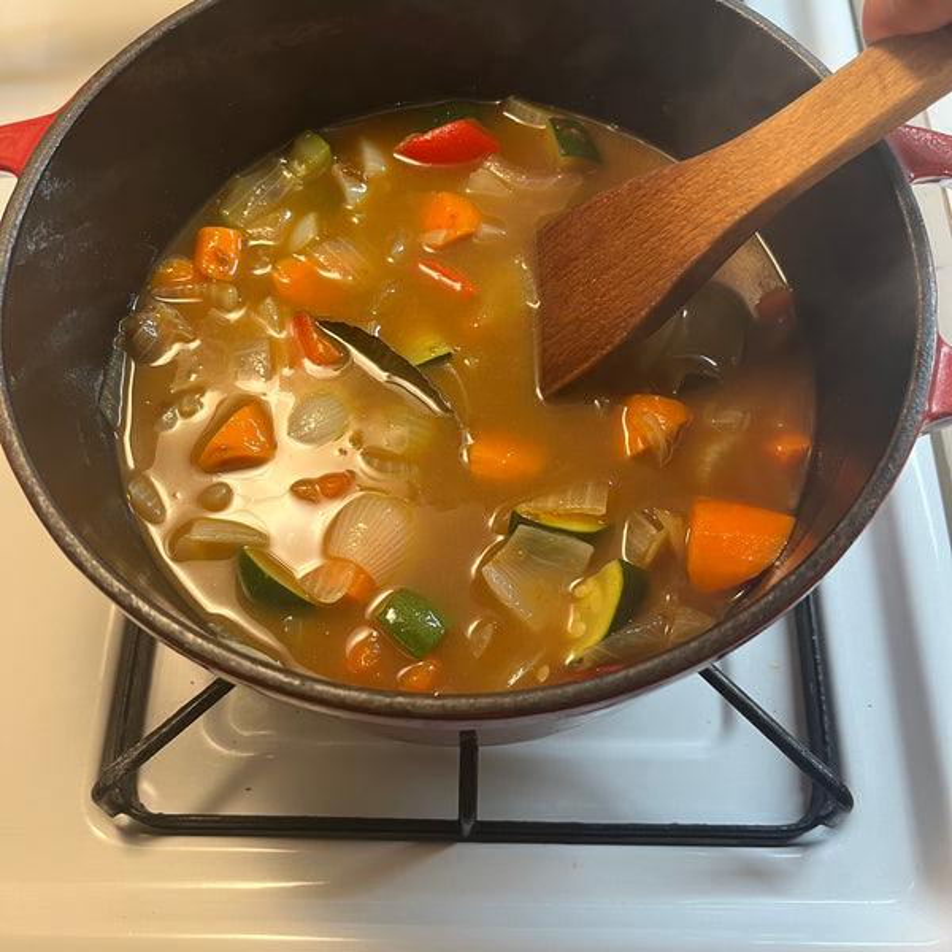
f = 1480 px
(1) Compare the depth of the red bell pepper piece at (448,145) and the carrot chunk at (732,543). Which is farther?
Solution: the red bell pepper piece
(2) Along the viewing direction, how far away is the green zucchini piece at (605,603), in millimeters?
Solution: 447 mm
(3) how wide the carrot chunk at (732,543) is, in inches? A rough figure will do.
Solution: 1 in
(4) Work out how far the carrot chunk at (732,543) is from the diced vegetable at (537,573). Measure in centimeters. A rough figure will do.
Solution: 6 cm
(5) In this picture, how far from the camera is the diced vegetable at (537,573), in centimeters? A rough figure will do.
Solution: 46 cm
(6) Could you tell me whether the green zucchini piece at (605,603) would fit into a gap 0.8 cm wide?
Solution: no
